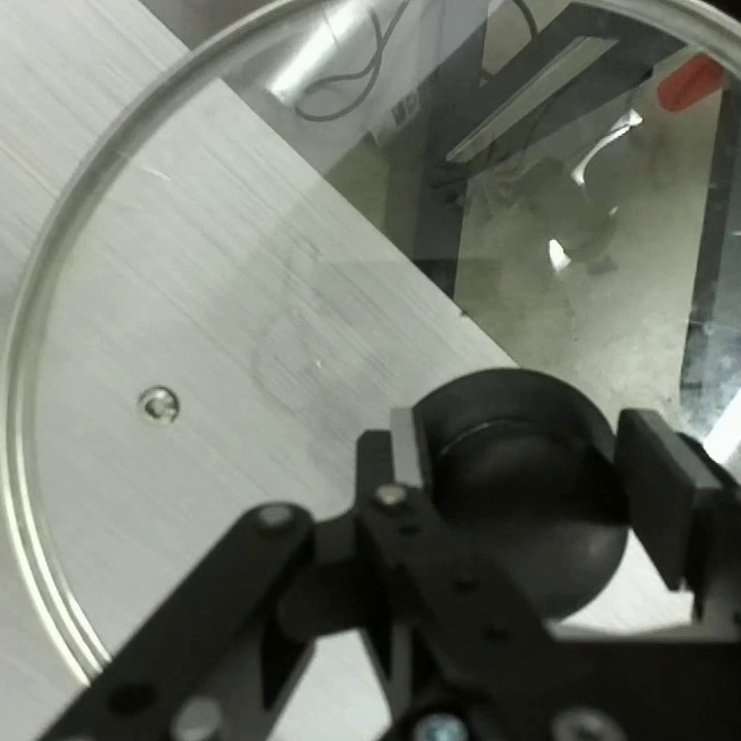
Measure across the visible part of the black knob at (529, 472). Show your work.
Real size ≈ 5.3 cm
Edge pixels: (441, 386), (620, 561)
Size in the image = √((620 - 441)² + (561 - 386)²) = 250 px
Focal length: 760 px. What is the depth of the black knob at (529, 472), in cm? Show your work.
Depth = focal length · real size / size in the image = 760 · 5.3 / 250 = 16.1 cm
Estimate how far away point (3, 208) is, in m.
0.297
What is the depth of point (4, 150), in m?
0.295
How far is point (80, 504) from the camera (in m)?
0.308
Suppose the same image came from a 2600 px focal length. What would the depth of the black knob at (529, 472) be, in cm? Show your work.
Depth = focal length · real size / size in the image = 2600 · 5.3 / 250 = 55.1 cm
